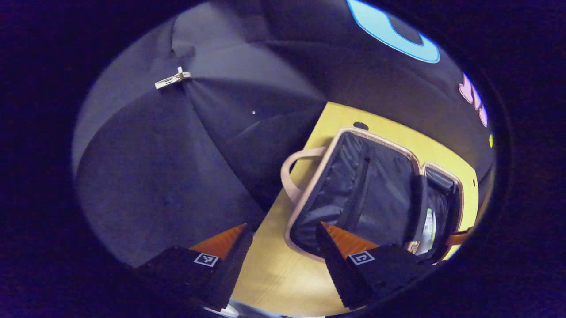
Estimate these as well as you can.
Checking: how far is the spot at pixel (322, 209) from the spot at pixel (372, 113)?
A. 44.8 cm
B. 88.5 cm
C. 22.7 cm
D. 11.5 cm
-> A
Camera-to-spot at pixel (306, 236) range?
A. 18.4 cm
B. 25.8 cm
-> A
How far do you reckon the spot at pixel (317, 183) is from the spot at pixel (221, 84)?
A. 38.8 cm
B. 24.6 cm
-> A
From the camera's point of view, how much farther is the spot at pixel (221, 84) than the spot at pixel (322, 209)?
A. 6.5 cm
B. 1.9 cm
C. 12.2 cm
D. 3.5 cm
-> C
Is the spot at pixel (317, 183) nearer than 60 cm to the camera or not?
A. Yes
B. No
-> A
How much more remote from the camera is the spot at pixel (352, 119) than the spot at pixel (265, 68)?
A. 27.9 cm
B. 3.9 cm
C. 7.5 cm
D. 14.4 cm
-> C
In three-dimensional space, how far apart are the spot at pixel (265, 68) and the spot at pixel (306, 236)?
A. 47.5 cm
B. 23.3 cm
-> A
